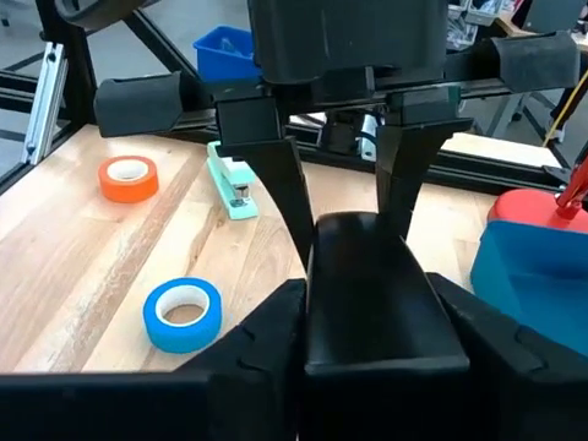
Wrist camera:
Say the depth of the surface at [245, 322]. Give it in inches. Close to 3.0 inches.
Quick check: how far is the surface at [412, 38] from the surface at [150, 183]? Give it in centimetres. That's roughly 41.9 centimetres.
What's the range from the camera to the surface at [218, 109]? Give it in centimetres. It's about 15.5 centimetres away.
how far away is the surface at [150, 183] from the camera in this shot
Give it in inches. Maybe 18.6 inches.
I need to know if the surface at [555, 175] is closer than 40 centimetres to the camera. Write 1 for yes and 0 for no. 0
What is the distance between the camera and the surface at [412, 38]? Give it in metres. 0.102 metres.
